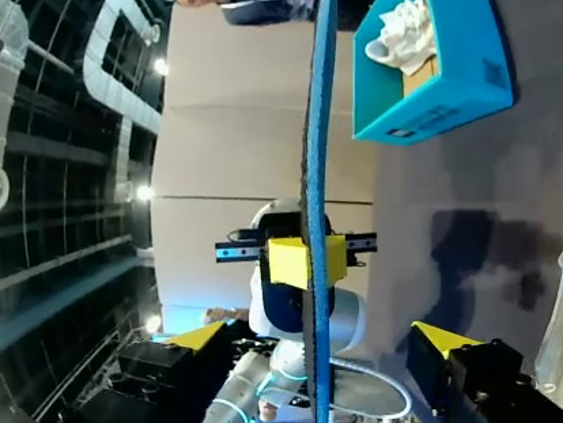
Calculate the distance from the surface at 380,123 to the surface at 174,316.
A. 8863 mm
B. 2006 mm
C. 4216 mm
B
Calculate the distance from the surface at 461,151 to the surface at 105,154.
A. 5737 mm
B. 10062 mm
A
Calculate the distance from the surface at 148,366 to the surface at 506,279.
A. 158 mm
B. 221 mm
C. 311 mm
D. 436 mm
D
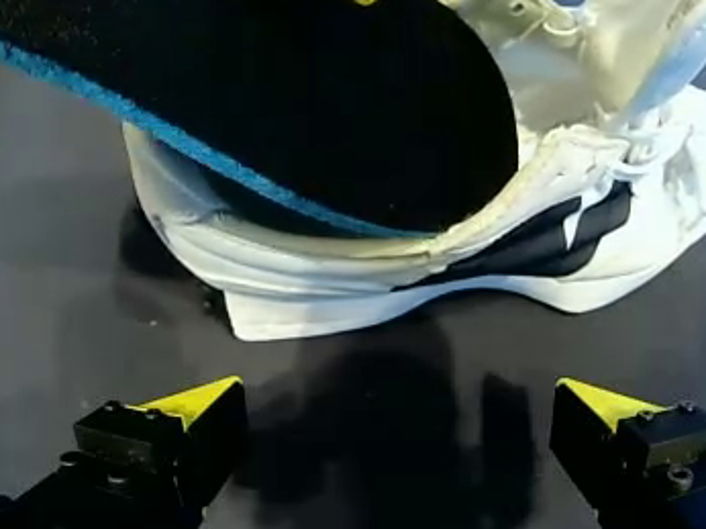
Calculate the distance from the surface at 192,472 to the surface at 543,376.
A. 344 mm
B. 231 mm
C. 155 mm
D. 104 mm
C
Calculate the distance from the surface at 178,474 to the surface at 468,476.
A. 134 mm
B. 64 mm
A
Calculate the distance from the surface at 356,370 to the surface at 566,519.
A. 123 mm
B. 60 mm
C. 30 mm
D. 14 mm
A
